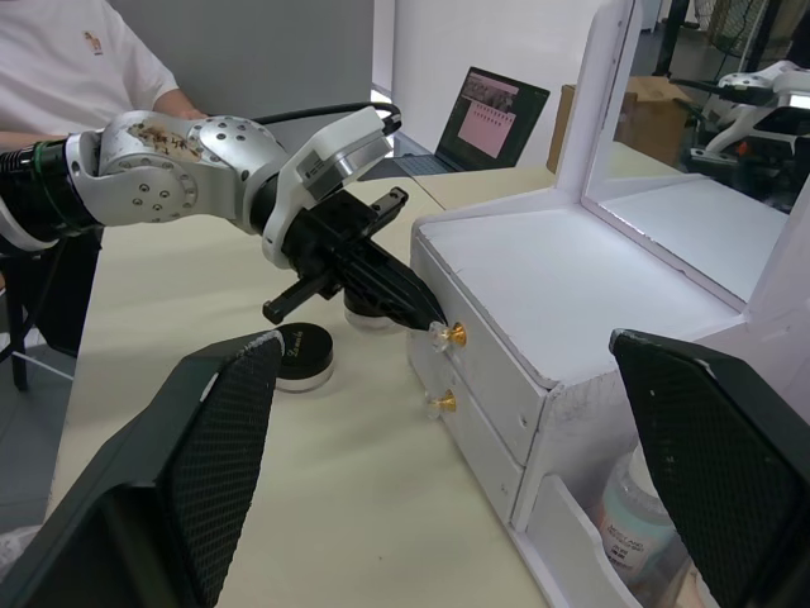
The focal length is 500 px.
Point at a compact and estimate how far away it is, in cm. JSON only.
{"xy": [308, 364], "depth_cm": 34.8}
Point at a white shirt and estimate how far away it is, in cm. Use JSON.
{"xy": [77, 69], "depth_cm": 91.5}
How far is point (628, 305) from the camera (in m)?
0.255
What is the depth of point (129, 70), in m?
0.989
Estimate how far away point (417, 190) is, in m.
0.684
